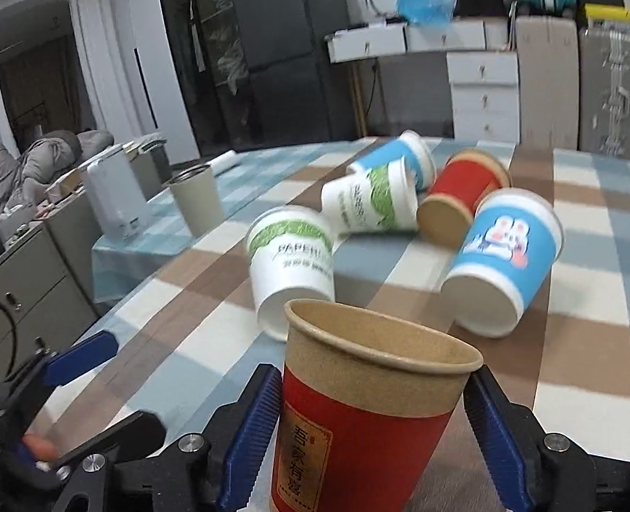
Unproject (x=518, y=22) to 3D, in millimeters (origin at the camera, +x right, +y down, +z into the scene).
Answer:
(922, -1182, 1260)

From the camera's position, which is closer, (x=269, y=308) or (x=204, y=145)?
(x=269, y=308)

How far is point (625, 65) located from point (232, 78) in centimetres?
285.2

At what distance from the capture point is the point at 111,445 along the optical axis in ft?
0.390

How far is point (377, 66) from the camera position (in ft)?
7.630

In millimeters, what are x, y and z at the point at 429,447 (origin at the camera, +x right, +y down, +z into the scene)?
(33, 58, 92)

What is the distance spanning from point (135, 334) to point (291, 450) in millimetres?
290

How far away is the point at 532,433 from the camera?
6.8cm

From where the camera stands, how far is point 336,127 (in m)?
2.344

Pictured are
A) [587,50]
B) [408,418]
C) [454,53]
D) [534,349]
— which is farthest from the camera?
[454,53]

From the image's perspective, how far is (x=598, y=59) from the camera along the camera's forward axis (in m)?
1.094

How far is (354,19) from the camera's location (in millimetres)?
2237

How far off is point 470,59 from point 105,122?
3.441m

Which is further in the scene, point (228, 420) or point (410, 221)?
point (410, 221)

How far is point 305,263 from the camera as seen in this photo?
25.0 centimetres

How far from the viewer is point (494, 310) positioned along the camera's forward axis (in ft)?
0.661

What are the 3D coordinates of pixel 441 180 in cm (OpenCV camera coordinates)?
(11.7, -7.3, 31.7)

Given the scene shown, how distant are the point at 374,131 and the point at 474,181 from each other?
8.163 ft

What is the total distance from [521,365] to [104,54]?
428.8 cm

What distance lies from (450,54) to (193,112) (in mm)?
2679

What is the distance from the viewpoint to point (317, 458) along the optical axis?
3.54 inches

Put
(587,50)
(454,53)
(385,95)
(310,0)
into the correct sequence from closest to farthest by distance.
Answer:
1. (587,50)
2. (454,53)
3. (310,0)
4. (385,95)
